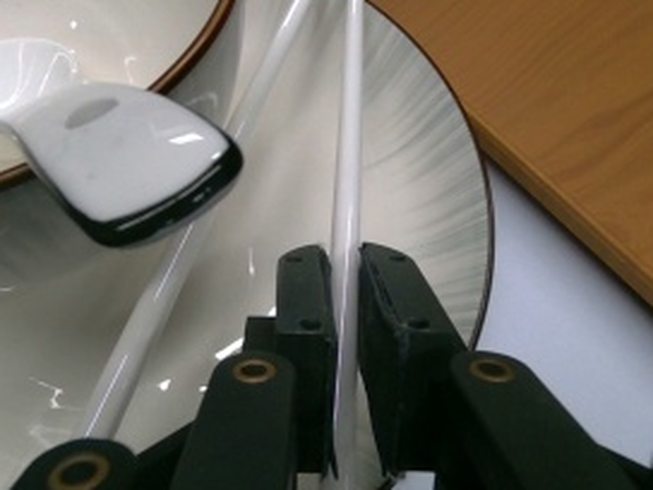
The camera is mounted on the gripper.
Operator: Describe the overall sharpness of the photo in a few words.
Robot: Slightly soft and grainy.
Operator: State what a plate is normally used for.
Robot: A plate is normally used for serving and eating food.
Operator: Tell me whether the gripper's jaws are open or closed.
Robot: The jaws are nearly closed, pinched around a thin white stick.
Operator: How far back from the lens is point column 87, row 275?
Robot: 13.2 centimeters
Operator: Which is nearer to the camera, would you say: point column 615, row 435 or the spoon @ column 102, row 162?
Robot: the spoon @ column 102, row 162
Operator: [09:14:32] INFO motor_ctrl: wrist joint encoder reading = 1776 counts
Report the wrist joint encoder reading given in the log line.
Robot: The wrist joint encoder reading is 1776 counts.
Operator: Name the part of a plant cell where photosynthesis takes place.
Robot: Photosynthesis takes place in the chloroplasts.
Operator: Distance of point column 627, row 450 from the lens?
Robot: 13.2 centimeters
